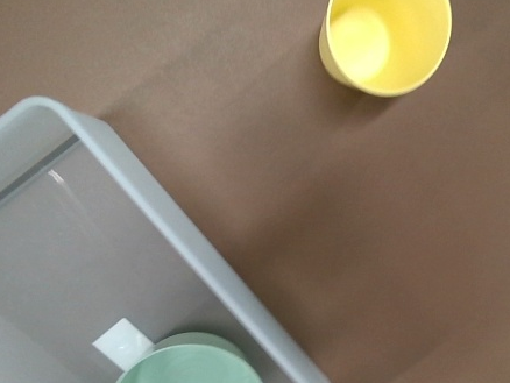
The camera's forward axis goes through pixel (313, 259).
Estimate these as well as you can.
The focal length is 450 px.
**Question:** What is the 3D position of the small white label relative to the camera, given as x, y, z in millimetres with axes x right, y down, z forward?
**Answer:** [-160, 69, 376]

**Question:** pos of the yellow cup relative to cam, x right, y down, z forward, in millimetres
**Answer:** [55, -172, 338]

